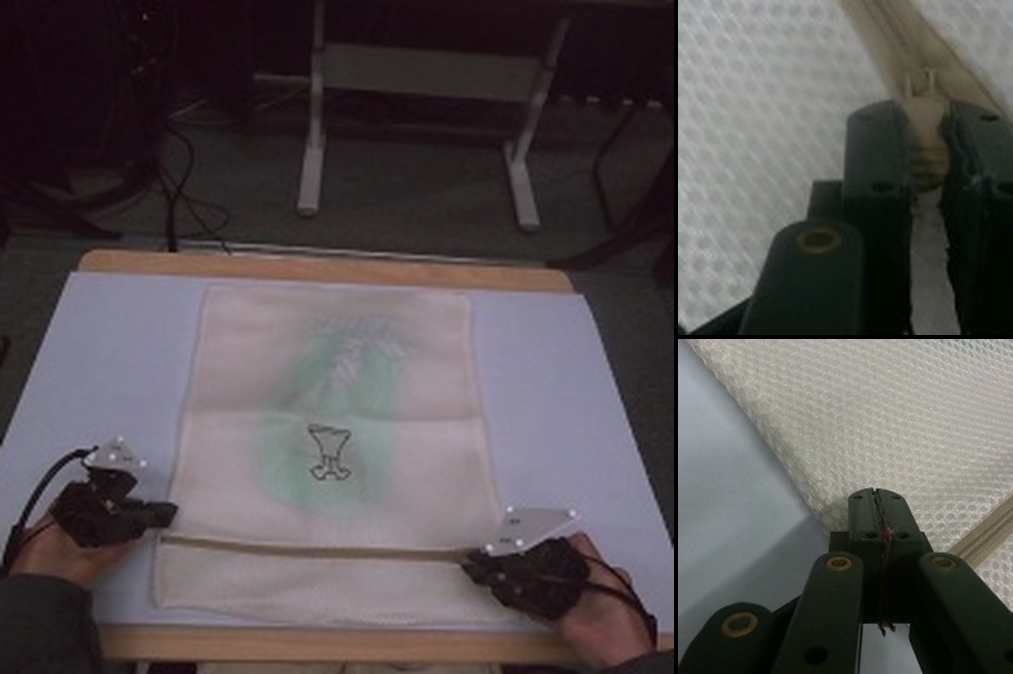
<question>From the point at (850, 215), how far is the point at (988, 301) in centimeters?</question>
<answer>about 2.2cm</answer>
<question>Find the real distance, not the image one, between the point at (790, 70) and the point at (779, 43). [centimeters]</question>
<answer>about 0.7cm</answer>
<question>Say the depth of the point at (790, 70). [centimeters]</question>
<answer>about 11.5cm</answer>
